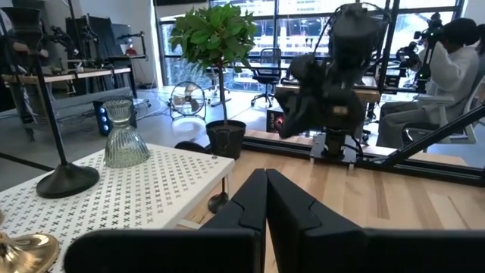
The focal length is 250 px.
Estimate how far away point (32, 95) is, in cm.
314.7
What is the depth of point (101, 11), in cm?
429.7
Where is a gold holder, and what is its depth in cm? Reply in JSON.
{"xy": [29, 252], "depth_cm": 21.7}
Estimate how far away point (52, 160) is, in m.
2.812
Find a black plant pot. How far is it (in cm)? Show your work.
Pixel: (226, 136)
Endpoints: (207, 134), (242, 141)
Size in the image = √((242 − 207)² + (141 − 134)²) = 36 px
True size ≈ 10.9 cm
Distance from the camera = focal length × true size / size in the image = 250 × 10.9 / 36 = 75.7 cm
